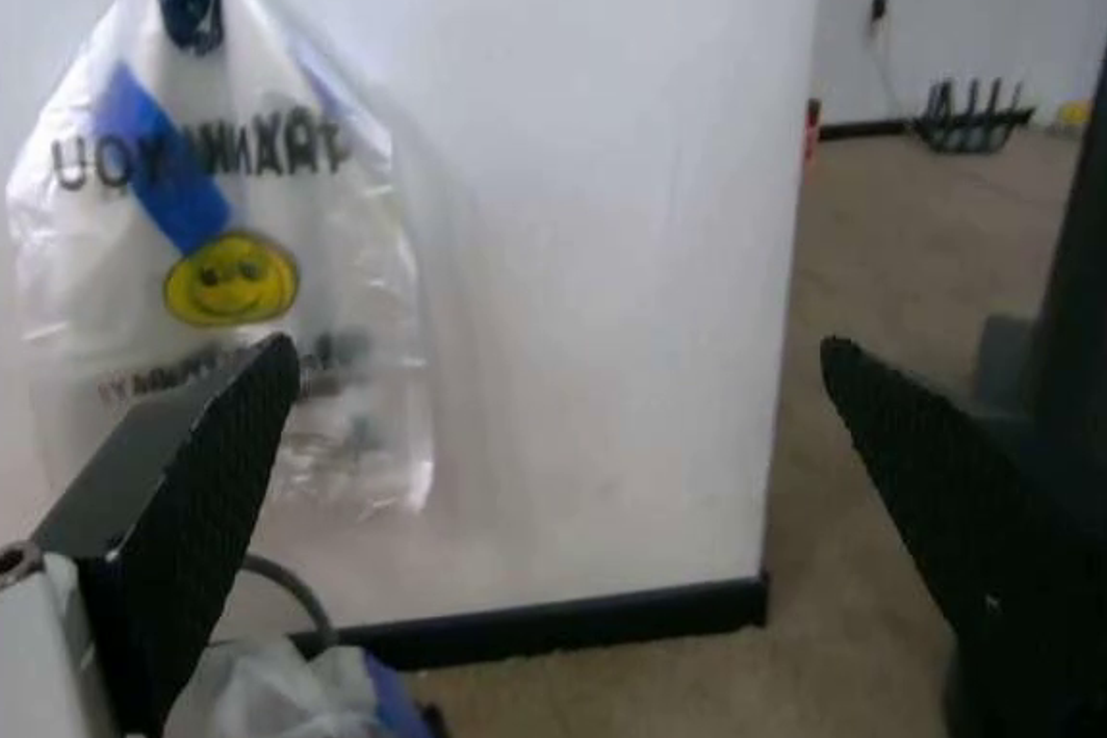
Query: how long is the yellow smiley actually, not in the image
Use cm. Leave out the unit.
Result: 10.2
